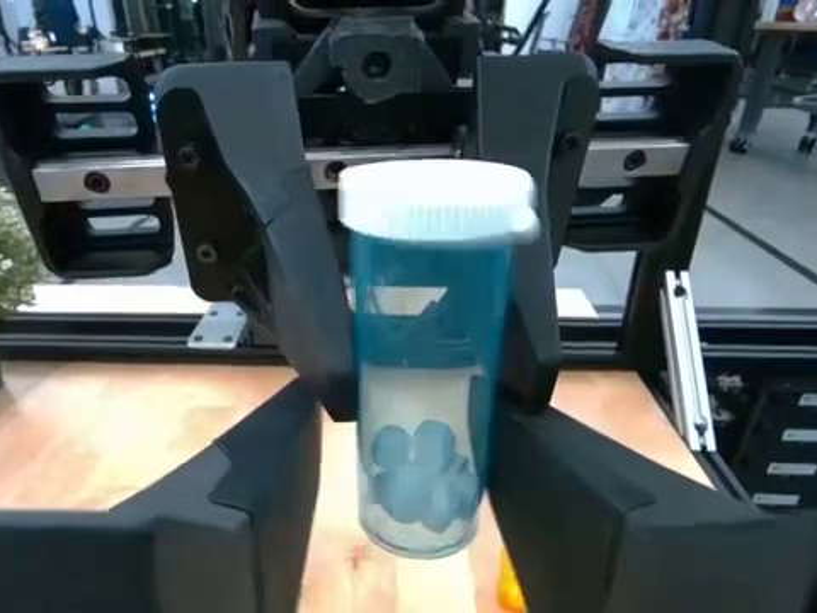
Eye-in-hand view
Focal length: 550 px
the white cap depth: 7.1 cm.
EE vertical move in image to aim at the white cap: Up.
